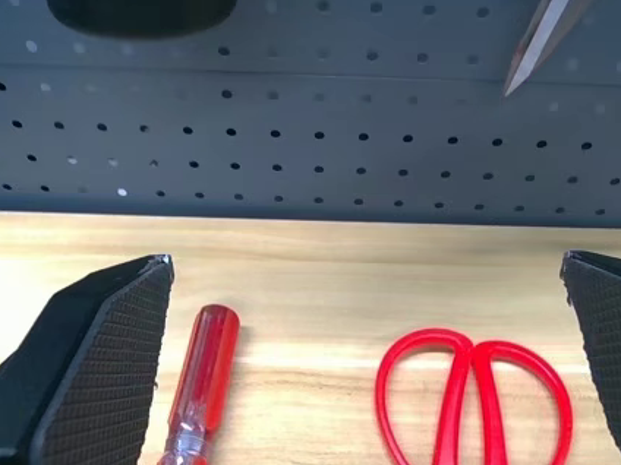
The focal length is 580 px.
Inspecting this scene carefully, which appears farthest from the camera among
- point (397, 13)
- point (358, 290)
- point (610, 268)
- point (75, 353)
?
point (358, 290)

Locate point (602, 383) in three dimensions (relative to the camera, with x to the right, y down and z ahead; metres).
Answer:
(0.048, 0.025, 0.093)

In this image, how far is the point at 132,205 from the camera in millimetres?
355

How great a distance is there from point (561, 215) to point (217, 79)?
215 mm

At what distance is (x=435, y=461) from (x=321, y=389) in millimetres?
62

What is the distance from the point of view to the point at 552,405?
0.27 meters

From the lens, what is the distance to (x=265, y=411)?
26.8cm

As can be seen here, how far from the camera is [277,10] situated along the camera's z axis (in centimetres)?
25.0

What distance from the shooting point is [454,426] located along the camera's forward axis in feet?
0.81

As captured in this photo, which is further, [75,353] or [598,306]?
[598,306]

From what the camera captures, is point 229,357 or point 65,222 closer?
point 229,357

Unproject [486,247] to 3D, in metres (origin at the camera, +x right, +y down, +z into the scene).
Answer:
(0.102, 0.009, 0.332)

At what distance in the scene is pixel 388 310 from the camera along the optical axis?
11.92 inches

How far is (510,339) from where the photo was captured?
290 mm

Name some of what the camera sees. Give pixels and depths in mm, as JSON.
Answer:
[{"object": "small red screwdriver", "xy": [195, 399], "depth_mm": 241}]

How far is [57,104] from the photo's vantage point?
30.1 cm

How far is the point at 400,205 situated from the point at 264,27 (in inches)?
5.39

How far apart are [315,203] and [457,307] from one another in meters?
0.10
